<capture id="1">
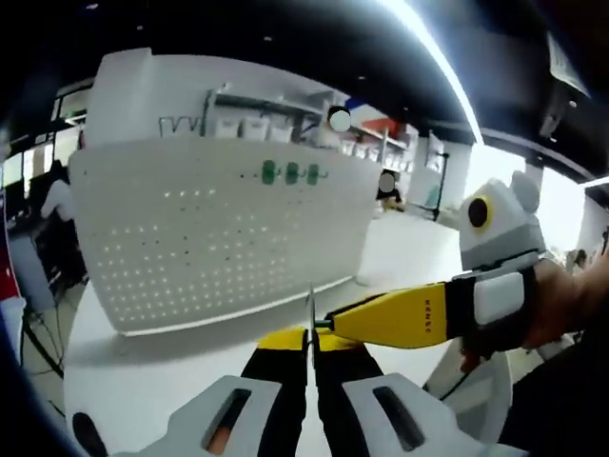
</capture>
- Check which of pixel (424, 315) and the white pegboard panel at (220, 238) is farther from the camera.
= white pegboard panel at (220, 238)
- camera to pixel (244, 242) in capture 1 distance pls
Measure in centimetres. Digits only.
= 37.5
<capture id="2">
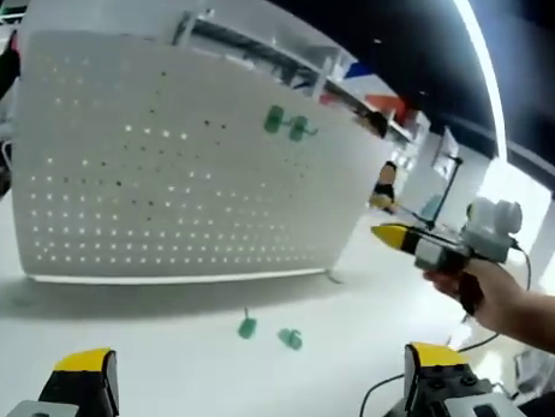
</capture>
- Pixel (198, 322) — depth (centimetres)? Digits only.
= 36.3
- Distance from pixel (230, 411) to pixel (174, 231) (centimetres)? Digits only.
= 27.9
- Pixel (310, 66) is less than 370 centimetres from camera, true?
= Yes.
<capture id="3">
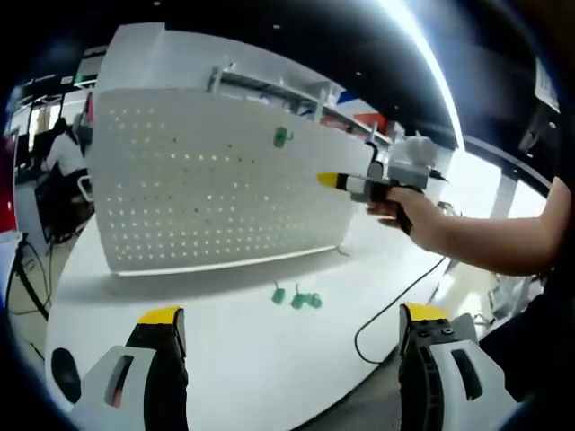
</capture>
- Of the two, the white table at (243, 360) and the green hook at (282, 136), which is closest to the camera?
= white table
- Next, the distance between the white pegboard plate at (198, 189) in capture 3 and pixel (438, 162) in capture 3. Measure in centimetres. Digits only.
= 562.4
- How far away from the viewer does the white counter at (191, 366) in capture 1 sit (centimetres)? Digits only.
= 26.7
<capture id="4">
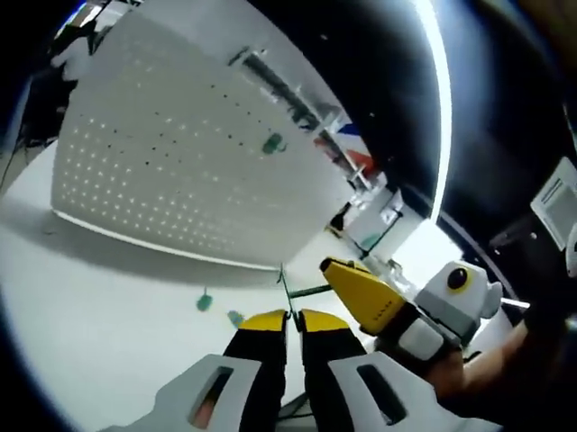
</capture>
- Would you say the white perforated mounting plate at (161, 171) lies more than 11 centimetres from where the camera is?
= Yes.
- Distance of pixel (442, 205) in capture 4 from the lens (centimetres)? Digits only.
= 349.4
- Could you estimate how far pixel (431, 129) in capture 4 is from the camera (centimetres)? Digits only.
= 211.1
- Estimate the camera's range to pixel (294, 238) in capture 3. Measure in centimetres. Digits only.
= 53.2
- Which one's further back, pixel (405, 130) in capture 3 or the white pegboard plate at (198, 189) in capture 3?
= pixel (405, 130) in capture 3
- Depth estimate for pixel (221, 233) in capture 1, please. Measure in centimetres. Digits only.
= 34.1
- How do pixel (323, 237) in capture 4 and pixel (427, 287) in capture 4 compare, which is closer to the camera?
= pixel (427, 287) in capture 4
